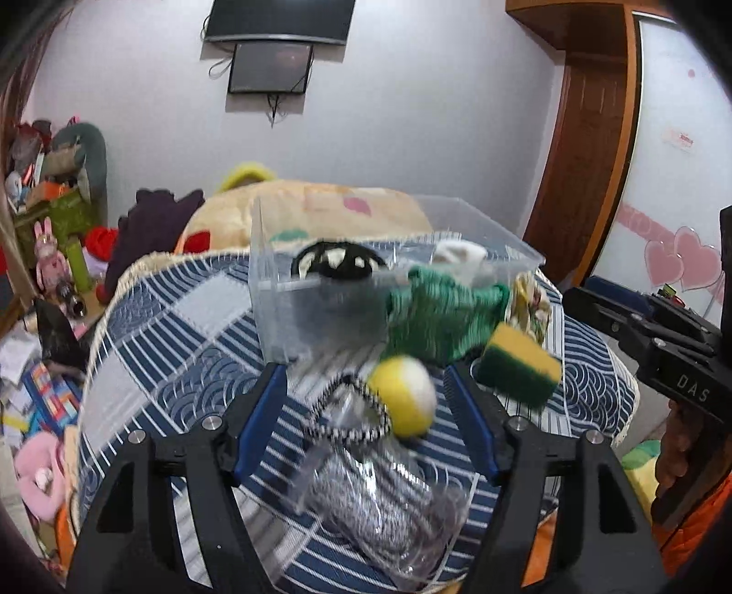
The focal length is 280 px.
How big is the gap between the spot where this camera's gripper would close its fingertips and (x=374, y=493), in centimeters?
6.1

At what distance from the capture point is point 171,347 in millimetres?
193

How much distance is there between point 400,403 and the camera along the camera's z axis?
0.142 meters

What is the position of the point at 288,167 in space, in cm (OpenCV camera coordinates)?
(-42.0, -69.5, 137.5)

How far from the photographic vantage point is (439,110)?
55.20 inches

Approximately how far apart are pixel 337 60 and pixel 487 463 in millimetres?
1644

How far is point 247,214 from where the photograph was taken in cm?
63.6

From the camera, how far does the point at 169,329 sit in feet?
0.683

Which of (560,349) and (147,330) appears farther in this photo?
(560,349)

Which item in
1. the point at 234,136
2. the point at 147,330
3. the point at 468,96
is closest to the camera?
the point at 147,330

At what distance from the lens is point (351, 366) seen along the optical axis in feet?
0.670

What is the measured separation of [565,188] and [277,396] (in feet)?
7.661

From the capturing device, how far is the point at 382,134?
1.415 m

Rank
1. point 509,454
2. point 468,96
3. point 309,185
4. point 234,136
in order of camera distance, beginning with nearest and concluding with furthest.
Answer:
point 509,454 < point 309,185 < point 234,136 < point 468,96

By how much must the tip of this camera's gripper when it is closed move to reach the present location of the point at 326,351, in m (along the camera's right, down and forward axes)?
(-0.030, 0.007, 0.077)

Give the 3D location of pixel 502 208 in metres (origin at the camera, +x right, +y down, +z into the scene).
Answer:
(1.089, -0.701, 1.992)

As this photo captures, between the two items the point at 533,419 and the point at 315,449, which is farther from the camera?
the point at 533,419

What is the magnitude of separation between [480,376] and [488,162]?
1.982m

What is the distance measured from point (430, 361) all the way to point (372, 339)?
4.7 cm

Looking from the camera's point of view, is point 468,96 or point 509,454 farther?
point 468,96

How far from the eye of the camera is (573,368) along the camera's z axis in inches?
8.50

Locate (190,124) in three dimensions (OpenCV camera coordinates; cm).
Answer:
(-90.1, -87.8, 103.3)

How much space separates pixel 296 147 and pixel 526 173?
1765mm

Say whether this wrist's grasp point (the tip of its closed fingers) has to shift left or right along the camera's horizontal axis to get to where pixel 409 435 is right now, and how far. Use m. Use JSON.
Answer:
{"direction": "right", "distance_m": 0.025}

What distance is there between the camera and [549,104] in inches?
59.66

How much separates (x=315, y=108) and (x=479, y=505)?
159.3 cm

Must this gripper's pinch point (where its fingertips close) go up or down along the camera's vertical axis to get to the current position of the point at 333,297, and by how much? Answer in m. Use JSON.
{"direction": "up", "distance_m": 0.034}
